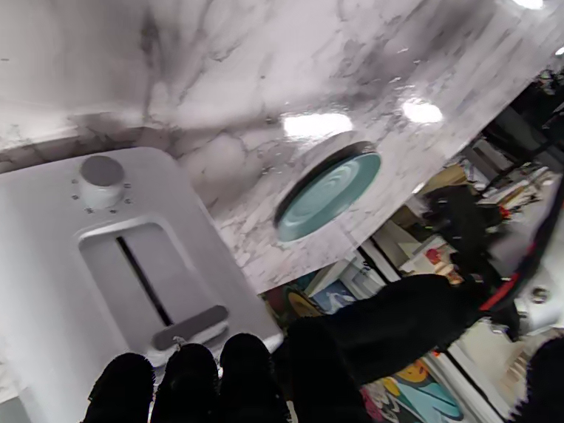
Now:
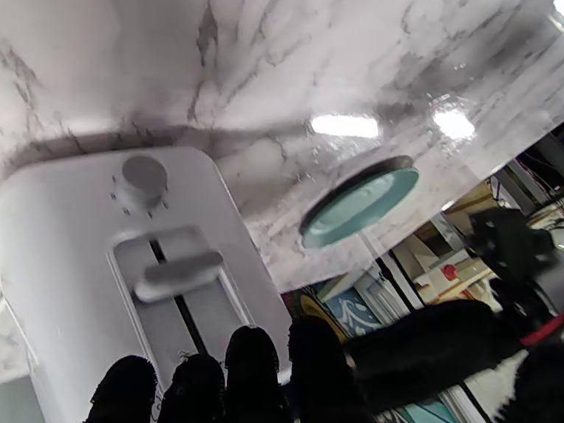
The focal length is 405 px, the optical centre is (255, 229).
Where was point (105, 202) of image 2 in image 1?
[66, 203]
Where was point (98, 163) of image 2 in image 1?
[56, 166]
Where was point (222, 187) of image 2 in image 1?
[184, 182]
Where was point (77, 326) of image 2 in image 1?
[51, 321]
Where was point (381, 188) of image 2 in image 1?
[347, 175]
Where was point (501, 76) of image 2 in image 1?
[445, 57]
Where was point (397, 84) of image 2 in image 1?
[344, 72]
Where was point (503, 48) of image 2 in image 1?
[442, 29]
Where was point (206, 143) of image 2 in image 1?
[166, 142]
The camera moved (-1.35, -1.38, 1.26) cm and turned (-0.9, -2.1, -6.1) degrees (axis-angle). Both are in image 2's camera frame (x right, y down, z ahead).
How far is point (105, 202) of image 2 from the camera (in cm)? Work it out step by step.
Same point in image 1: (66, 203)
Lens distortion: small
Corrected for the turn = (66, 203) rotated by (0.9, 2.1, 6.1) degrees = (88, 178)
Disparity in y = 178 - 202 = -24 px
Pixels from centre = 178 - 229 = -51 px
Depth = (focal length × move down - pixels from centre × move ahead) / disparity = (405 × (-1.38) - (-51) × 1.26) / (-24) = (-558.9 - (-64.26)) / (-24) = -494.64 / (-24) = 20.6 cm
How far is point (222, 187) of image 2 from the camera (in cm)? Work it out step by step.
Same point in image 1: (184, 182)
Lens distortion: small
Corrected for the turn = (184, 182) rotated by (0.9, 2.1, 6.1) degrees = (205, 169)
Disparity in y = 169 - 187 = -18 px
Pixels from centre = 169 - 229 = -60 px
Depth = (focal length × move down - pixels from centre × move ahead) / disparity = (405 × (-1.38) - (-60) × 1.26) / (-18) = (-558.9 - (-75.6)) / (-18) = -483.3 / (-18) = 26.9 cm
